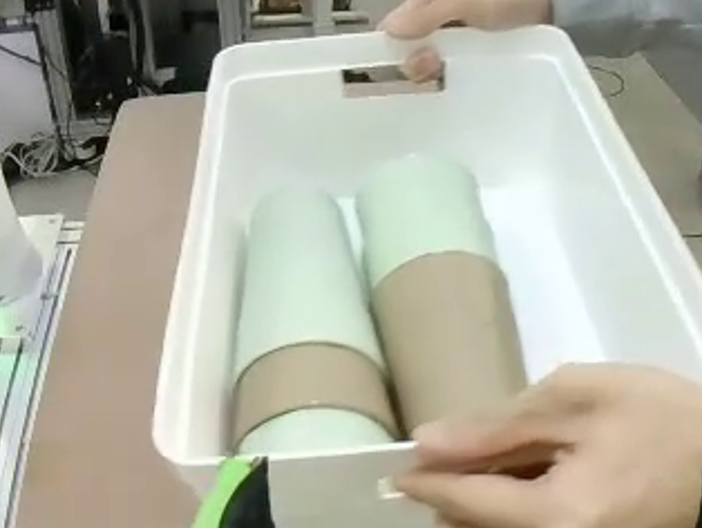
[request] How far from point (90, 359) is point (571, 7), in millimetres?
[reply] Roughly 507 millimetres in a straight line.
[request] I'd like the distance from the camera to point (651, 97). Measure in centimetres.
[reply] It's 289.4 centimetres away.
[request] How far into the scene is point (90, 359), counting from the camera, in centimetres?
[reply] About 70.5 centimetres from the camera.
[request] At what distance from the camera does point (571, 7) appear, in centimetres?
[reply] 55.6 centimetres, roughly.
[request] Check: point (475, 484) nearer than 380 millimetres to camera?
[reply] Yes.
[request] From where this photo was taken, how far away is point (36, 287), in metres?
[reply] Maybe 0.984 metres.
